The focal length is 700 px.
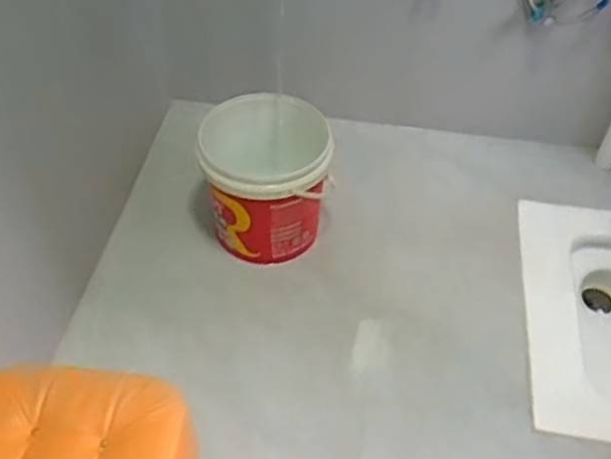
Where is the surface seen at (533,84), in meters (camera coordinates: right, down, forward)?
(0.592, -0.376, 1.834)

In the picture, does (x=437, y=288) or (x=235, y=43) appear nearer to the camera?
(x=235, y=43)

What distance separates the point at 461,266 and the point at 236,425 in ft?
2.113

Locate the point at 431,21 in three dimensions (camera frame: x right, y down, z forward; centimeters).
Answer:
(28.8, -47.6, 161.2)

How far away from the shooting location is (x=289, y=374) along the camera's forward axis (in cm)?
145.0

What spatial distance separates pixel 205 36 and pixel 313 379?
0.748m

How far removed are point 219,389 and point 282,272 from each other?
293mm

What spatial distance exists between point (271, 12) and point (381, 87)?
1.323 feet

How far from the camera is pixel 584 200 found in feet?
5.668

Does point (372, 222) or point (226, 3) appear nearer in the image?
point (226, 3)

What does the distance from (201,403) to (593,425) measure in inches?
35.03

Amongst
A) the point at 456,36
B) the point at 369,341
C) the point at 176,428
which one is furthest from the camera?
the point at 456,36

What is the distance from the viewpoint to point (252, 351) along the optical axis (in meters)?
1.443

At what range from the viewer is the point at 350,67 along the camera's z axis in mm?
1614

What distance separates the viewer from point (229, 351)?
4.709 ft

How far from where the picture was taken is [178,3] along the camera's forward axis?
4.446 ft

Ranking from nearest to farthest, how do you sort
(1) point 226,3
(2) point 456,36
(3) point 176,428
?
1. (3) point 176,428
2. (1) point 226,3
3. (2) point 456,36

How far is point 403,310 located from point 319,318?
0.197m

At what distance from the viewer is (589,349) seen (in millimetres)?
1637

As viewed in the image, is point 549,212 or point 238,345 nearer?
point 238,345

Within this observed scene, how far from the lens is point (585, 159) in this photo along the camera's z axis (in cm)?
179.3

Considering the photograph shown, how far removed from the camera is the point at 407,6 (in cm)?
155.0

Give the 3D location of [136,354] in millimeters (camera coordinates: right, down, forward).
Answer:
(-343, 253, 1406)
